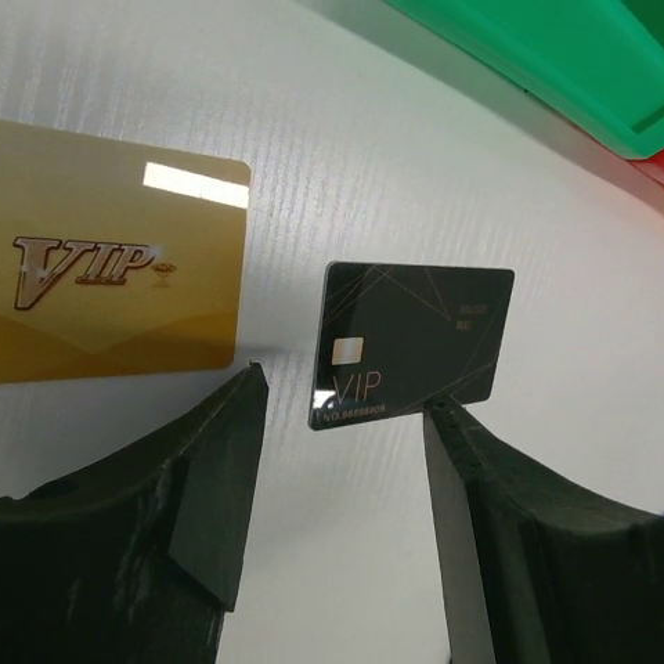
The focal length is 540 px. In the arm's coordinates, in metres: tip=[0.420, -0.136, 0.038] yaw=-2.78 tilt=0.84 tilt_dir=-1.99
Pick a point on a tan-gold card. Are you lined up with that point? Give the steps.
Tan-gold card: at (85, 255)
Where the gripper would land if lowered straight down: (308, 384)
Gap right in the picture ≈ -0.055 m
Gap up in the picture ≈ 0.046 m
Picture right, in the arm's axes = (cos(yaw), sin(yaw)) = (cos(-2.78), sin(-2.78)) = (-0.935, -0.354)
Picture up, in the arm's axes = (-sin(yaw), cos(yaw)) = (0.354, -0.935)
Move = gap right × picture right + gap up × picture up = -0.055 × (-0.935, -0.354) + 0.046 × (0.354, -0.935) = (0.068, -0.024) m
Goal = tip + move = (0.420, -0.136) + (0.068, -0.024) = (0.488, -0.160) m
Length of the move = √(0.068² + (-0.024)²) = 0.072 m
Lined up (within 0.02 m)? 0.072 ≥ 0.02, so no
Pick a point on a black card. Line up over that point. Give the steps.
Black card: at (411, 332)
Where the gripper would land if lowered straight down: (308, 384)
Gap right in the picture ≈ 0.041 m
Gap up in the picture ≈ 0.008 m
Picture right, in the arm's axes = (cos(yaw), sin(yaw)) = (cos(-2.78), sin(-2.78)) = (-0.935, -0.354)
Picture up, in the arm's axes = (-sin(yaw), cos(yaw)) = (0.354, -0.935)
Move = gap right × picture right + gap up × picture up = 0.041 × (-0.935, -0.354) + 0.008 × (0.354, -0.935) = (-0.036, -0.022) m
Goal = tip + move = (0.420, -0.136) + (-0.036, -0.022) = (0.384, -0.158) m
Length of the move = √((-0.036)² + (-0.022)²) = 0.042 m
Lined up before moving (within 0.02 m)? 0.042 ≥ 0.02, so no
